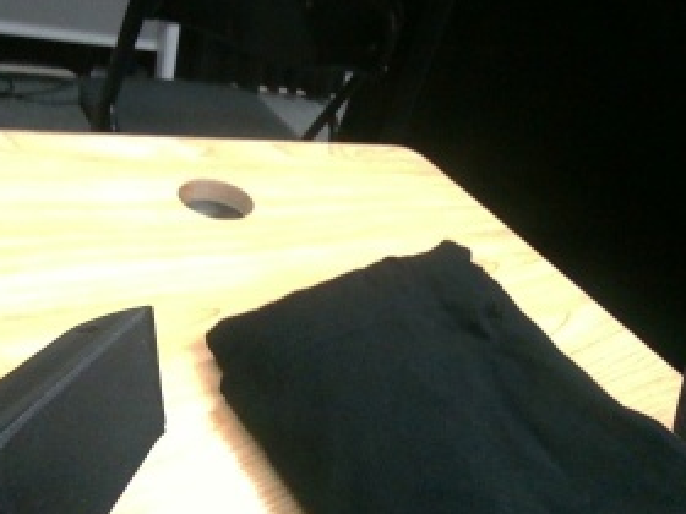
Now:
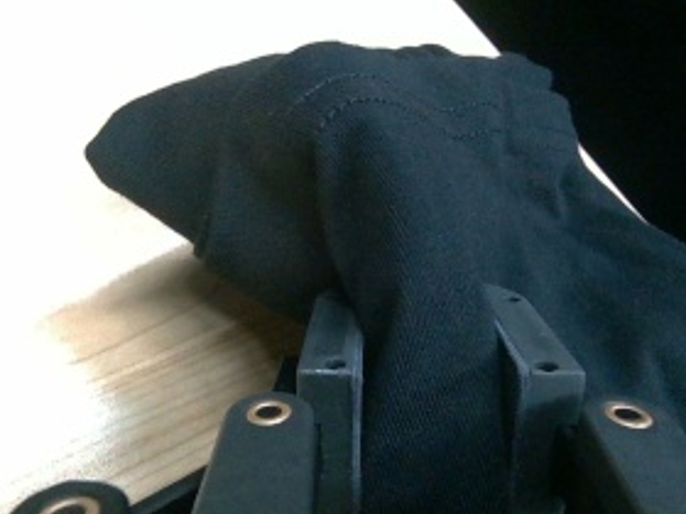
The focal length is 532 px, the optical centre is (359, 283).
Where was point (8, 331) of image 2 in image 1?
[197, 431]
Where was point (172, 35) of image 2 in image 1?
[267, 252]
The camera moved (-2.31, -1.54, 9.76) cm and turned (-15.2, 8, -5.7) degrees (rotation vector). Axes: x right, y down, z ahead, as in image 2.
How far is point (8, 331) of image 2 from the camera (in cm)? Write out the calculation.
Match in image 1: (197, 431)
Lens distortion: small
Without the rotation = (197, 431) rotated by (15.2, -8, 5.7) degrees = (111, 270)
Shift in x = 111 - 8 = 103 px
Pixels from centre = 111 - 359 = -248 px
Depth = (focal length * move right - pixels from centre * move ahead) / shift = (532 * (-2.31) - (-248) * 9.76) / 103 = (-1228.92 - (-2420.48)) / 103 = 1191.56 / 103 = 11.6 cm
